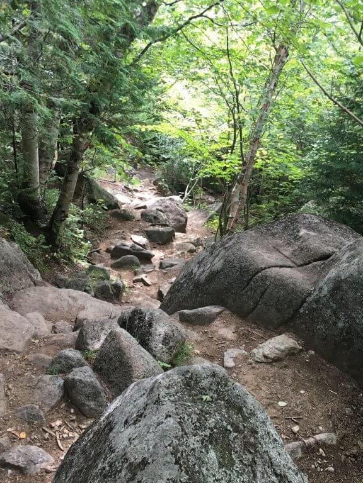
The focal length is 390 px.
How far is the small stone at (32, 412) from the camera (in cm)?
404.3
